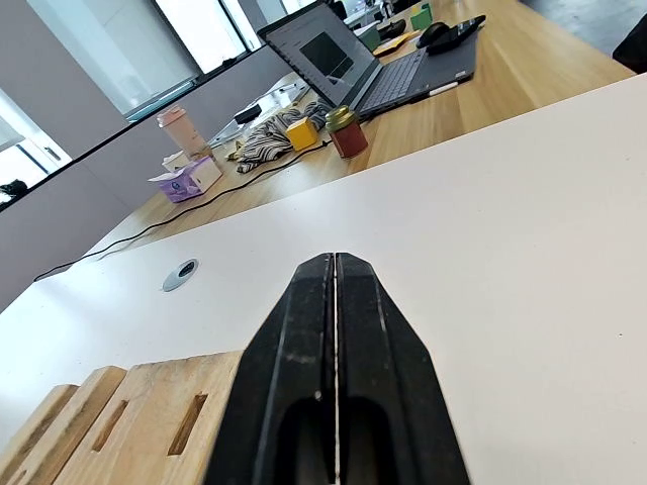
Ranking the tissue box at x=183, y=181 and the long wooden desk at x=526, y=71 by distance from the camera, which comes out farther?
It would be the tissue box.
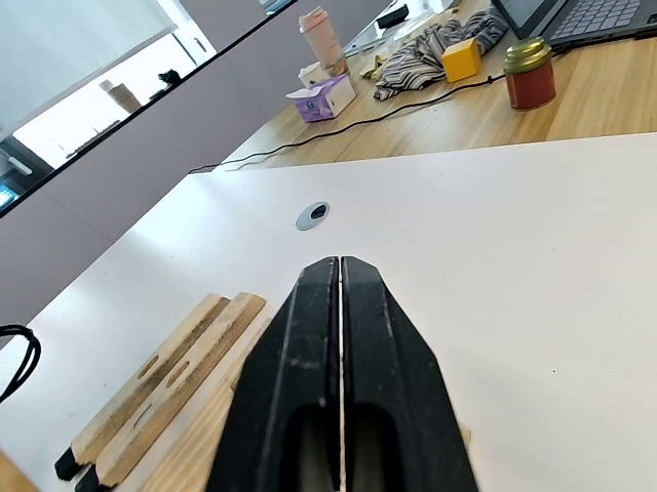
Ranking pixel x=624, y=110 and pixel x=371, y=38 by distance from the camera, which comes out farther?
It would be pixel x=371, y=38.
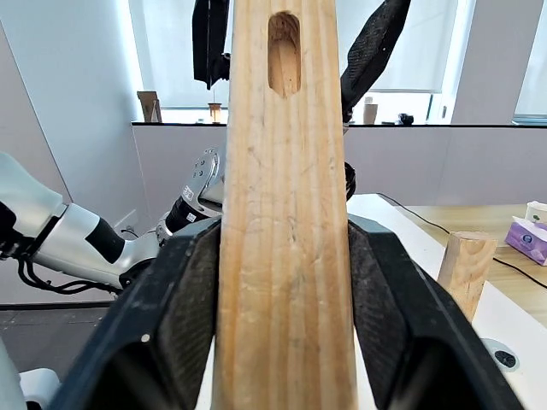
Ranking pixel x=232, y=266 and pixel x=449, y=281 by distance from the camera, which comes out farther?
It would be pixel x=449, y=281.
